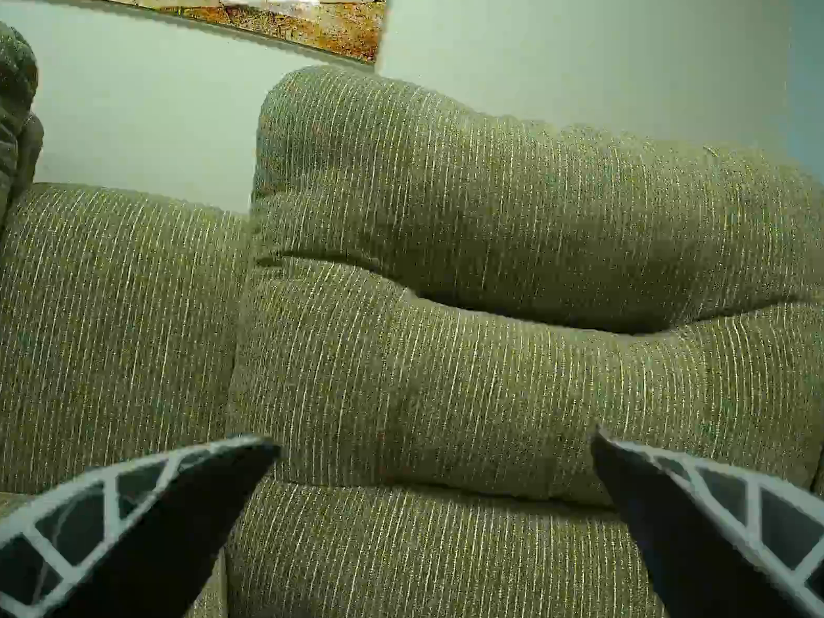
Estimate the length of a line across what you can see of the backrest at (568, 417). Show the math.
Real size ≈ 62.7 cm
Edge pixels: (234, 368), (817, 454)
Size in the image = sqrt((817 - 234)^2 + (454 - 368)^2) = 589 px
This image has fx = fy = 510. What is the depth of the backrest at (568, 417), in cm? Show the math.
Distance from the camera = focal length * real size / size in the image = 510 * 62.7 / 589 = 54.3 cm
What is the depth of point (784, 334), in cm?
50.3
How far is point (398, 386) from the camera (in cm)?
50.1
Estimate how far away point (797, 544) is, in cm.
6.6
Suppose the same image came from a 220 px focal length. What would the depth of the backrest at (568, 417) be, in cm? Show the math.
Distance from the camera = focal length * real size / size in the image = 220 * 62.7 / 589 = 23.4 cm
